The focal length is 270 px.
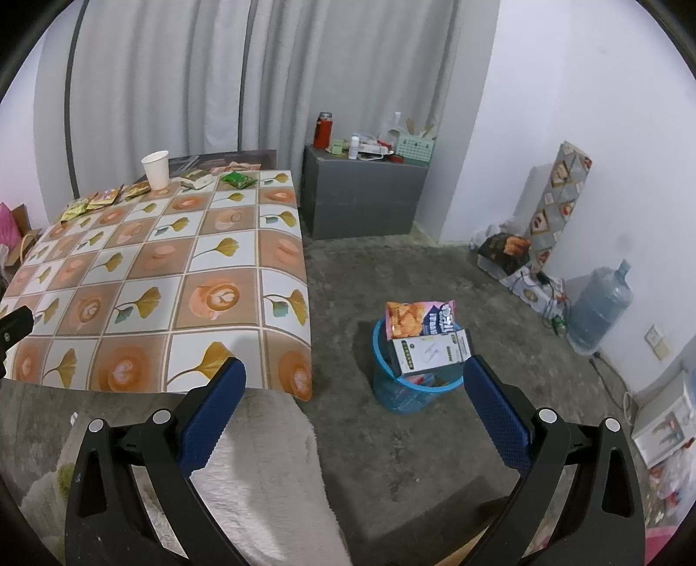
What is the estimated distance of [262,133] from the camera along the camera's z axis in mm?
1051

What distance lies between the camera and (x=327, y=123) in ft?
3.656

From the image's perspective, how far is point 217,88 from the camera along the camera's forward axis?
31.48 inches

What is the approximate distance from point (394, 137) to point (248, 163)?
72.9 centimetres

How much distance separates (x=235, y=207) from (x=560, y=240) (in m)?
1.535

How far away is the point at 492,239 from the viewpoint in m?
1.215

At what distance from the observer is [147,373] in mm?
185

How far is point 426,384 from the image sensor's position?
1.946ft

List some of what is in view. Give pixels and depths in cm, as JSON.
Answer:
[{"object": "already heaped blue bin", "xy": [407, 387], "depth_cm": 52.3}]

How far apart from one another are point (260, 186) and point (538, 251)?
133.8cm

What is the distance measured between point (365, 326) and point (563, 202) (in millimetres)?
1131

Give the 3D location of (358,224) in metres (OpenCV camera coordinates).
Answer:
(0.020, -0.314, 1.295)

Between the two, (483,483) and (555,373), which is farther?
(555,373)

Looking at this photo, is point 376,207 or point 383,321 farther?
point 376,207

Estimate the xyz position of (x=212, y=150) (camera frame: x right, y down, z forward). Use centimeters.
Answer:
(-63.9, -62.0, 97.6)

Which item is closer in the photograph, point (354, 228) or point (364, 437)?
point (364, 437)

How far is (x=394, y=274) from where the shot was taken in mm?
1164

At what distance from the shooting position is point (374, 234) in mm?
1371
